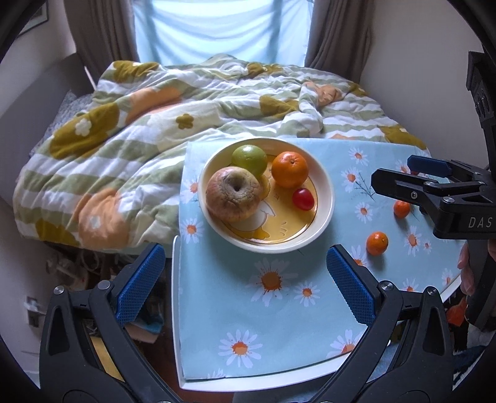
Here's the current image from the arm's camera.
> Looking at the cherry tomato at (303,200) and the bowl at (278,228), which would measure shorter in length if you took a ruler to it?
cherry tomato
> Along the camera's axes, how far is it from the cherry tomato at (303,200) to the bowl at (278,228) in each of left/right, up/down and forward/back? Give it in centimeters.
3.7 to the left; 3.9 down; 0.2 back
